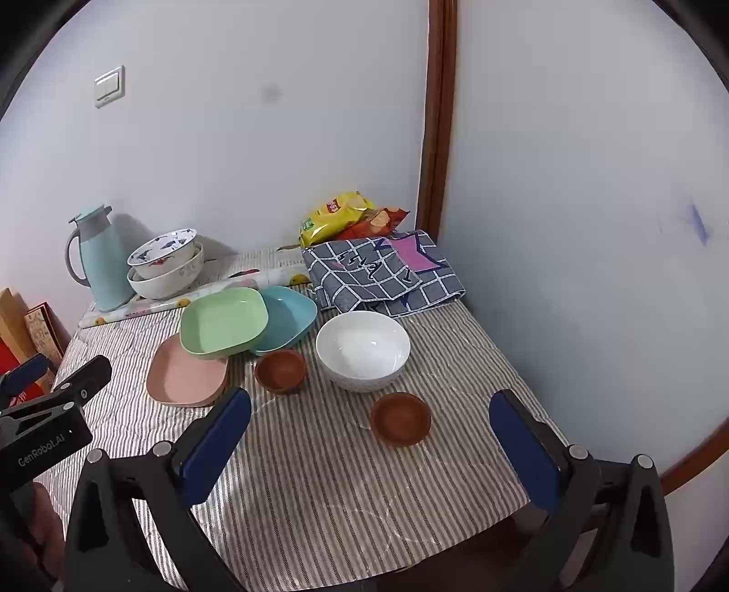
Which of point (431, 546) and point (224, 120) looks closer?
point (431, 546)

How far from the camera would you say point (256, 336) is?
13.98 inches

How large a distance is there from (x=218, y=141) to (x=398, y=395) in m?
0.627

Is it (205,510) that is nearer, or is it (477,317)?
(205,510)

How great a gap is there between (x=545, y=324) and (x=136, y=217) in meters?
0.942

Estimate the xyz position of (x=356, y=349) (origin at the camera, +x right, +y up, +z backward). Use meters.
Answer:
(-0.020, -0.055, -0.396)

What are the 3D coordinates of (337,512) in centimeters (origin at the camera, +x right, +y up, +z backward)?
(-3.5, -21.7, -24.3)

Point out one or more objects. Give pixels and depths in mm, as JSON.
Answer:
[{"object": "small table", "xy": [319, 478], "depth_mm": 272}]

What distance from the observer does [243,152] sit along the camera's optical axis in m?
0.517

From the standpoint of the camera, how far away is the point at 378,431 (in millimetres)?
302

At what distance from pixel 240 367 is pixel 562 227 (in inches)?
22.13

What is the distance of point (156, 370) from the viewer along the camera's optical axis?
1.105 feet

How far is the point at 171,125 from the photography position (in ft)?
1.317

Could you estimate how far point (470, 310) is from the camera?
697 millimetres

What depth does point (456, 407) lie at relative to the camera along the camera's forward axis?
35.1 cm

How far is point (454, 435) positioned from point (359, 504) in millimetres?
147

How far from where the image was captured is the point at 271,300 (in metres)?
0.487

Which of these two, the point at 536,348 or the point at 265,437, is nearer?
the point at 265,437
